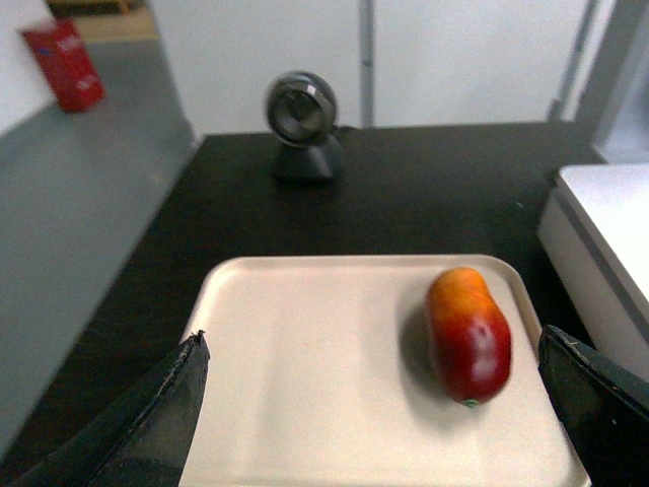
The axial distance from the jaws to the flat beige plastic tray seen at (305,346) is 7 inches.
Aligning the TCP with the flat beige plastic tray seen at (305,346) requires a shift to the left.
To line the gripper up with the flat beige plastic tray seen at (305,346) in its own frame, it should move 1 inch to the left and 7 inches down.
